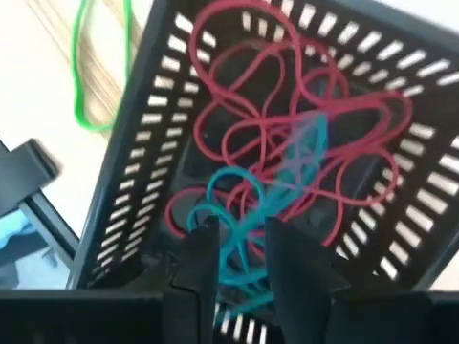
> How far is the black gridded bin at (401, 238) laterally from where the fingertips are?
right: 2.3 in
